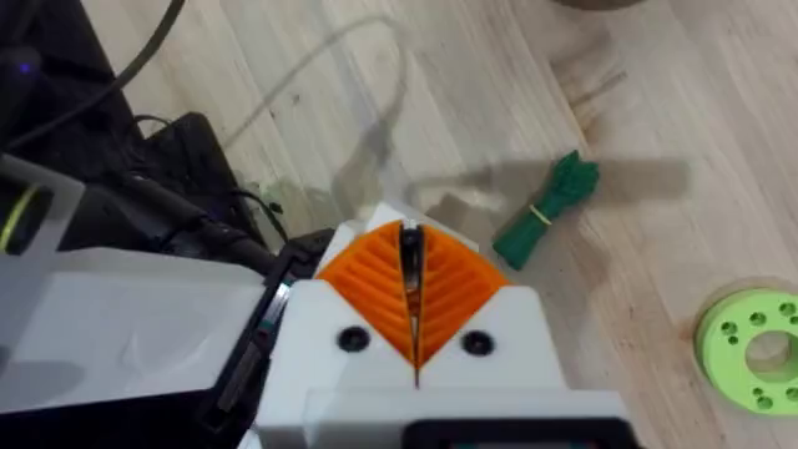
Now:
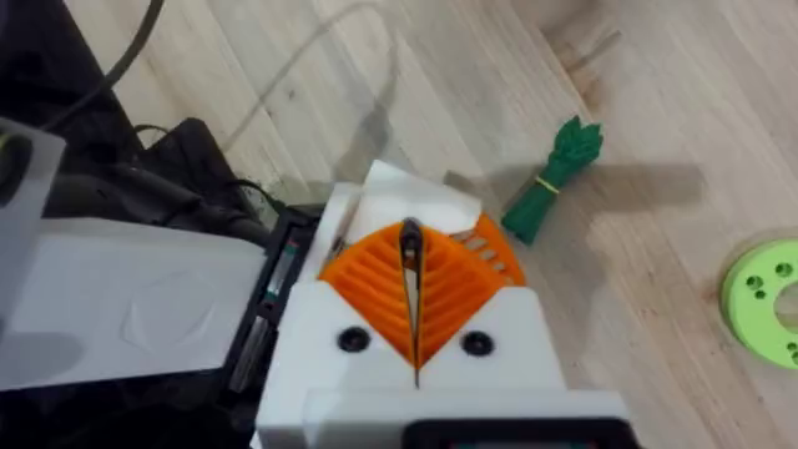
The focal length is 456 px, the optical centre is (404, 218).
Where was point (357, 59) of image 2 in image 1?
[365, 70]
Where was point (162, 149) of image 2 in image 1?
[161, 140]
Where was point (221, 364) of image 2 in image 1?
[212, 386]
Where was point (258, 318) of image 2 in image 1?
[251, 344]
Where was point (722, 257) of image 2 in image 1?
[701, 299]
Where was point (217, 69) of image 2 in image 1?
[223, 65]
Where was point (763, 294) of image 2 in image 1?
[736, 340]
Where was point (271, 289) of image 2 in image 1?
[267, 318]
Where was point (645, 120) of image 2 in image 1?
[641, 160]
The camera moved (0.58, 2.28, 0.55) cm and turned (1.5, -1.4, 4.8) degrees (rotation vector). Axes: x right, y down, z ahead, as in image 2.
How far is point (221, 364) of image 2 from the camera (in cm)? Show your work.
Match in image 1: (212, 386)
Lens distortion: small
Without the rotation = (212, 386) rotated by (-1.5, 1.4, -4.8) degrees = (238, 413)
Shift in y = 413 − 364 = 49 px
Pixels from centre = 413 − 218 = 195 px
Depth = (focal length × move down − pixels from centre × move ahead) / shift = (456 × 2.28 − 195 × 0.55) / 49 = (1039.68 − 107.25) / 49 = 932.43 / 49 = 19.0 cm
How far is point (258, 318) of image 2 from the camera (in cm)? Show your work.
Match in image 1: (251, 344)
Lens distortion: small
Without the rotation = (251, 344) rotated by (-1.5, 1.4, -4.8) degrees = (274, 368)
Shift in y = 368 − 318 = 50 px
Pixels from centre = 368 − 218 = 150 px
Depth = (focal length × move down − pixels from centre × move ahead) / shift = (456 × 2.28 − 150 × 0.55) / 50 = (1039.68 − 82.5) / 50 = 957.18 / 50 = 19.1 cm
